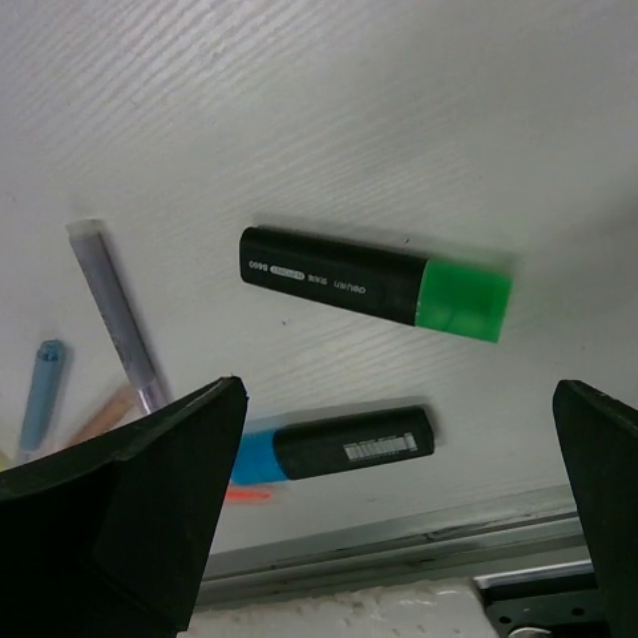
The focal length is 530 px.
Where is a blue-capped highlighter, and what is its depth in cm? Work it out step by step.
Position in the image: (328, 445)
Edge pixels: (328, 419), (334, 472)
Span in the image = sqrt((334 - 328)**2 + (472 - 419)**2) = 53 px
Actual span ~ 2.5 cm
Distance from the camera = focal length * actual span / span in the image = 530 * 2.5 / 53 = 25.0 cm
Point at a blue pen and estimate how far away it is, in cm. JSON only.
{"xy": [51, 352], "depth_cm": 25.6}
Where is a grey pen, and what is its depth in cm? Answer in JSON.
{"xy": [87, 233], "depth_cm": 22.6}
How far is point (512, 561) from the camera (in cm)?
27.2
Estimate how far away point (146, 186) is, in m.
0.209
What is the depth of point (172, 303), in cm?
23.4
